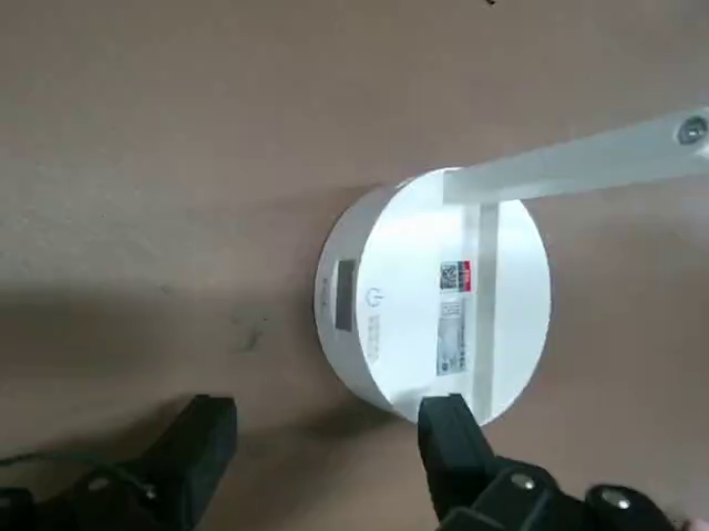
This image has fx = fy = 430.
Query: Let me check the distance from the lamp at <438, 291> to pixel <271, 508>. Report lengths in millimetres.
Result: 116
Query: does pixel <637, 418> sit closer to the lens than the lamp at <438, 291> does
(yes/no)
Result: no
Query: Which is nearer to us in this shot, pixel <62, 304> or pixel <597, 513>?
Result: pixel <597, 513>
